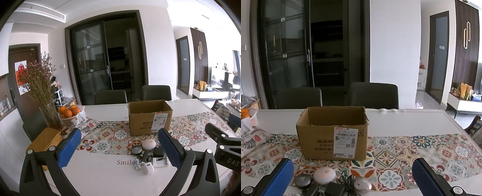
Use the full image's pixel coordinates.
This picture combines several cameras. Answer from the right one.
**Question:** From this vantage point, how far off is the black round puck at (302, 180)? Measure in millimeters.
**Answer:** Approx. 366 millimeters

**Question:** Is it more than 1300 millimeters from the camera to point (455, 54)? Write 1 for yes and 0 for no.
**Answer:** 1

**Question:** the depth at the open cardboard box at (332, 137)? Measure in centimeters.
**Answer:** Approx. 45.3 centimeters

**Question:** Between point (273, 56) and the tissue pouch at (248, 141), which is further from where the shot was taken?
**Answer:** Point (273, 56)

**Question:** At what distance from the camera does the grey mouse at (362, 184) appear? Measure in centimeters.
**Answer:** Approx. 37.1 centimeters

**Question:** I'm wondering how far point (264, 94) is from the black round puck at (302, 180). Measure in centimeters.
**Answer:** Approx. 196.0 centimeters

